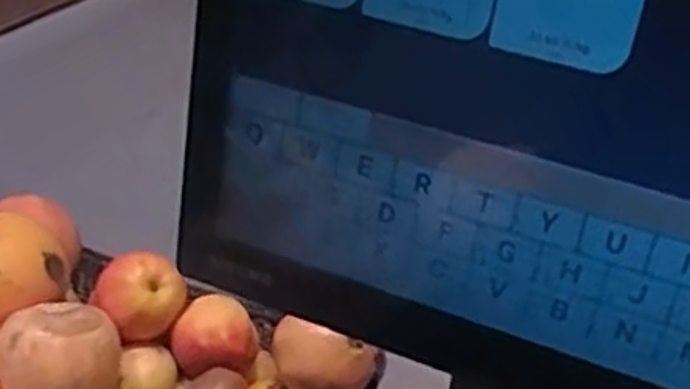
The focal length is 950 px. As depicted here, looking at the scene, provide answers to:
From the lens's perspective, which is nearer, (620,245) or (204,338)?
(620,245)

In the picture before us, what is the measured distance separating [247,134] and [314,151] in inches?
1.30

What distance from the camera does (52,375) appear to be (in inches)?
27.67

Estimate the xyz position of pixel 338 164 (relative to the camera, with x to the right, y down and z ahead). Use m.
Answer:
(-0.003, -0.013, 0.407)

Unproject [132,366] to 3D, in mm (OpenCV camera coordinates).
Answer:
(-171, 138, 765)

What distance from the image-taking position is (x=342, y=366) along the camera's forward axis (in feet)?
2.48

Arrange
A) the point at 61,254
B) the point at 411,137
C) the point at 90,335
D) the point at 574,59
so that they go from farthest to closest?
the point at 61,254 > the point at 90,335 > the point at 411,137 > the point at 574,59

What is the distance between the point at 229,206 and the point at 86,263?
1.681 feet

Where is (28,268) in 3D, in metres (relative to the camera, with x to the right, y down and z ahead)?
(-0.258, 0.060, 0.775)

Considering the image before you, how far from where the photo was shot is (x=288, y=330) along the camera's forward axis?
2.557ft

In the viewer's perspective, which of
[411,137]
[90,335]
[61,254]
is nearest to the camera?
[411,137]

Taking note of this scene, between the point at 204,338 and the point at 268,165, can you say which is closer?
the point at 268,165

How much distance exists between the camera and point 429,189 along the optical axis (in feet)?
1.31

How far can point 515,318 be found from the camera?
0.40 m

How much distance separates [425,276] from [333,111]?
0.08 meters

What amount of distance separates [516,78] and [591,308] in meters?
0.10

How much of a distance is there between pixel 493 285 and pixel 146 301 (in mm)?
434

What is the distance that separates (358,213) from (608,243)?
105 mm

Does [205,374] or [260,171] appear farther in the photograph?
[205,374]

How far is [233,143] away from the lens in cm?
43.1

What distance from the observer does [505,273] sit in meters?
0.39

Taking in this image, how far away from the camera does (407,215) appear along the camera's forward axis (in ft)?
1.33

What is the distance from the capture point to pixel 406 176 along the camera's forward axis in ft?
1.31
